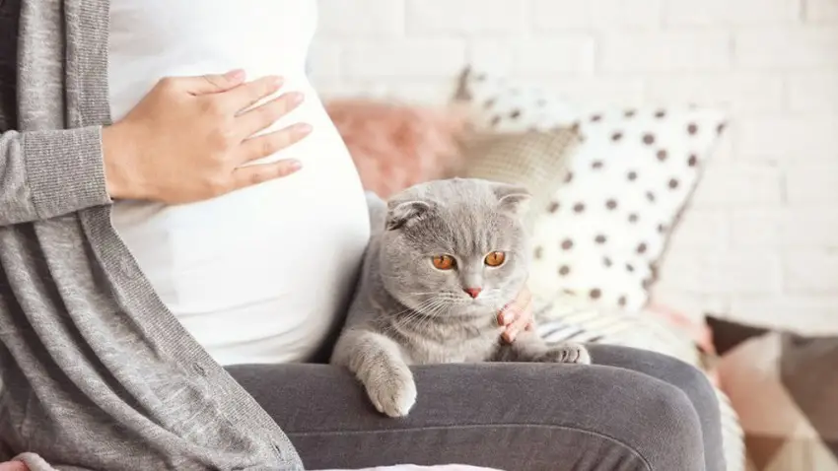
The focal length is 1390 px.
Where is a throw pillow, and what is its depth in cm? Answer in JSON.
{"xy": [602, 186], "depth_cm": 200.6}
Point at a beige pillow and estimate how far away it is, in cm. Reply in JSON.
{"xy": [523, 161], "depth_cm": 198.1}
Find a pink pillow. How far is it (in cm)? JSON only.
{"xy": [398, 141], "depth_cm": 209.1}
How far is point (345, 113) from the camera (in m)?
2.142
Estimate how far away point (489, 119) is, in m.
2.134
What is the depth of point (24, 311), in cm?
138.2
